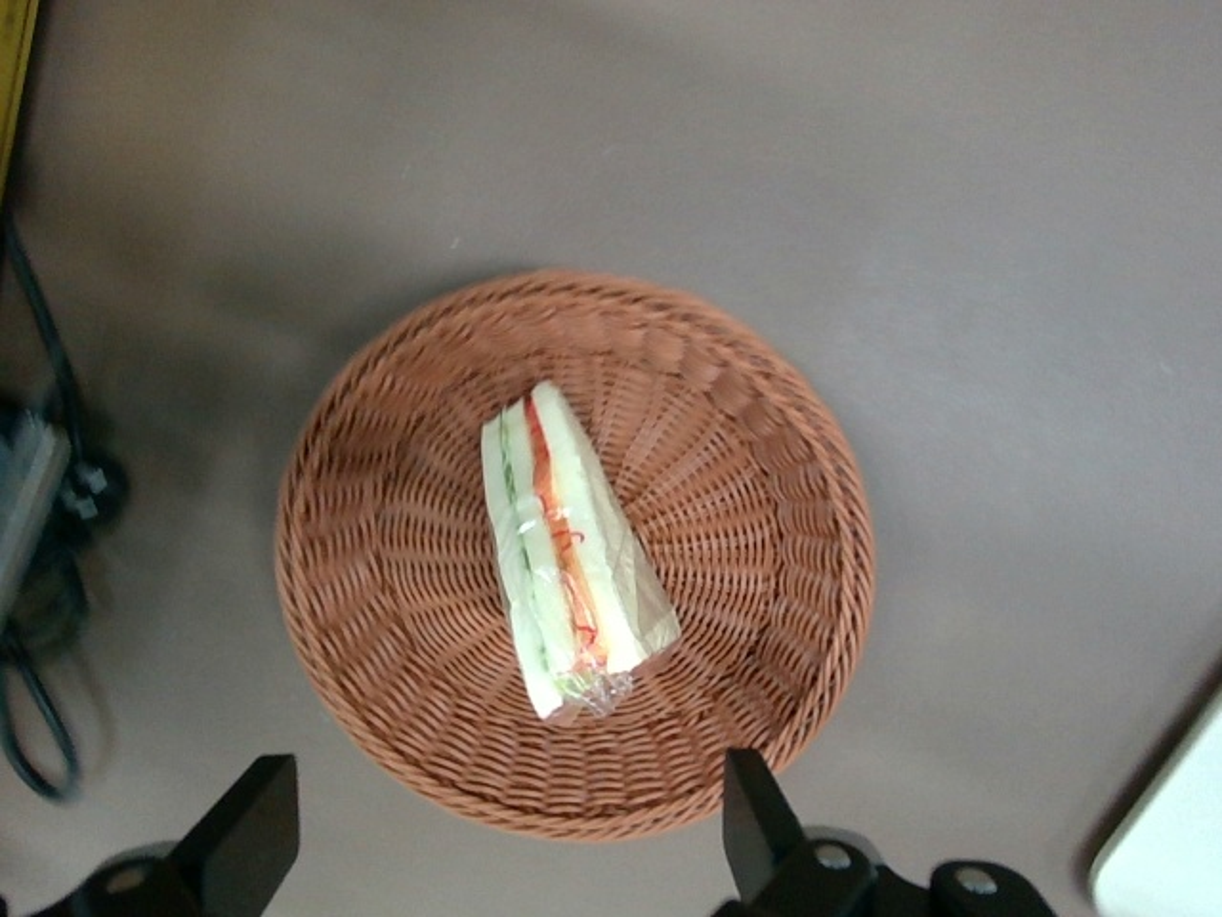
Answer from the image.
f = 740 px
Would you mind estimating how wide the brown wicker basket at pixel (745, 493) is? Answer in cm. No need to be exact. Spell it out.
Twenty-nine centimetres.
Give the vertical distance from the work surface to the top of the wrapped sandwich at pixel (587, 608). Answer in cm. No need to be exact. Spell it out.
Thirteen centimetres.
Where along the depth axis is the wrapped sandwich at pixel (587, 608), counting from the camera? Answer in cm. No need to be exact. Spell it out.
Thirty centimetres.
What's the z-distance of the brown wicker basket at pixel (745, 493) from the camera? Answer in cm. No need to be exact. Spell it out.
Thirty-nine centimetres.
